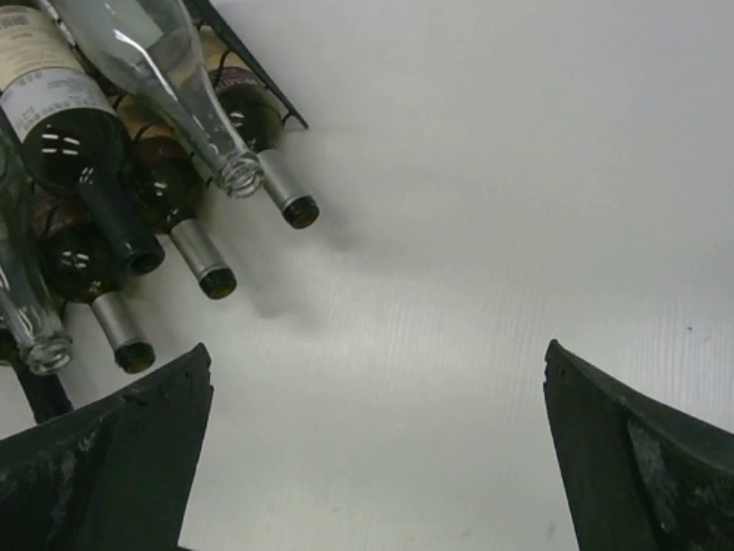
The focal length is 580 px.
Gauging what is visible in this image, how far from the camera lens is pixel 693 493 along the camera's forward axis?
0.242ft

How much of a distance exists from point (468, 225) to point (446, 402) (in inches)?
5.72

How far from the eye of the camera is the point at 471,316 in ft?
1.516

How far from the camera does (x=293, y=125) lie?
560 millimetres

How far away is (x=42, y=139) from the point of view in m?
0.410

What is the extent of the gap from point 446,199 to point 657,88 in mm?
193

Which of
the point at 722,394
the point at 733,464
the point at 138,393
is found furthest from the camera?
the point at 722,394

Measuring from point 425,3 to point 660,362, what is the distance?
38.3 cm

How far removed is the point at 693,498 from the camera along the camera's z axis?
0.242ft

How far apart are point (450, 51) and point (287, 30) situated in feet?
0.568

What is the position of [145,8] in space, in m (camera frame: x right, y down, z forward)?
(-0.158, -0.191, 0.427)

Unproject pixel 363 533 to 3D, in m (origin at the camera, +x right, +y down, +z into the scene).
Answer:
(-0.003, 0.201, 0.447)

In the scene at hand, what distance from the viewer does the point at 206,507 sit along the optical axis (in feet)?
1.619

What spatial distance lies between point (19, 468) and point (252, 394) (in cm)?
43.4

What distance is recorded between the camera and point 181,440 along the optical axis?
131mm

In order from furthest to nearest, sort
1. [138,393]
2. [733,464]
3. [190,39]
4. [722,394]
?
[190,39], [722,394], [138,393], [733,464]

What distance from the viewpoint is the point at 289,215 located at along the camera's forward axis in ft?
1.545

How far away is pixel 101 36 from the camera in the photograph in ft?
1.392

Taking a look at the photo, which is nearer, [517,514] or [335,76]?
[517,514]

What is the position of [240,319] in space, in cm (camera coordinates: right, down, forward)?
(-11.3, 3.9, 52.7)

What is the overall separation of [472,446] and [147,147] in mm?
366

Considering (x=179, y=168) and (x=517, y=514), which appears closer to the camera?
(x=517, y=514)
